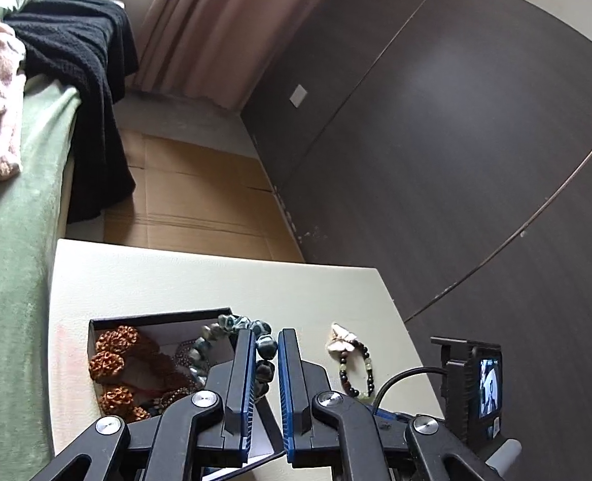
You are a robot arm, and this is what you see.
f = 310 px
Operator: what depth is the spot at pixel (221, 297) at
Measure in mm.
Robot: It's roughly 295 mm from the lens.
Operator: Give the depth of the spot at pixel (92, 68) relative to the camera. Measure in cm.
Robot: The depth is 41.7 cm.
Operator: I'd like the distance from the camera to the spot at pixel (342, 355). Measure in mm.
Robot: I'd say 328 mm.
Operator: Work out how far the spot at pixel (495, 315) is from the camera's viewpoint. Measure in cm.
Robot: Estimated at 60.5 cm.
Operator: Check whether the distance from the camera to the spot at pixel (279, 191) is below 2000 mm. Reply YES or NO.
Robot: YES
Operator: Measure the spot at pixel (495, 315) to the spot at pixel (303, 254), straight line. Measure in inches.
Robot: Around 28.3 in, point to point.
